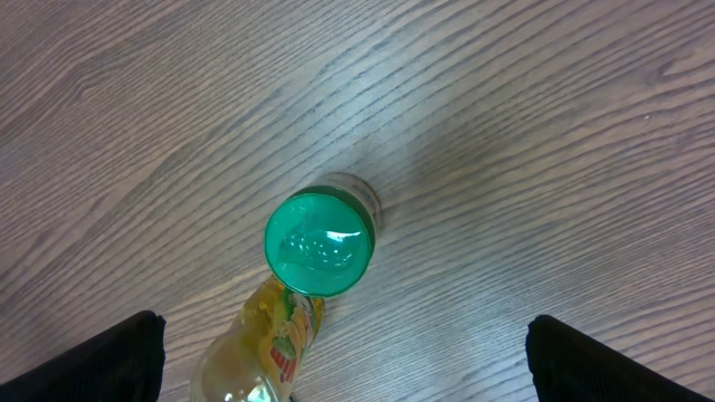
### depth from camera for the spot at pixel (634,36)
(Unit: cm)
~24.2 cm

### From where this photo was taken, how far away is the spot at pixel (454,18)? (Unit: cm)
~25.4 cm

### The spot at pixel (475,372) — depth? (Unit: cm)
~30.7 cm

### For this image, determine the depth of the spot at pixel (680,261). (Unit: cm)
~26.7 cm

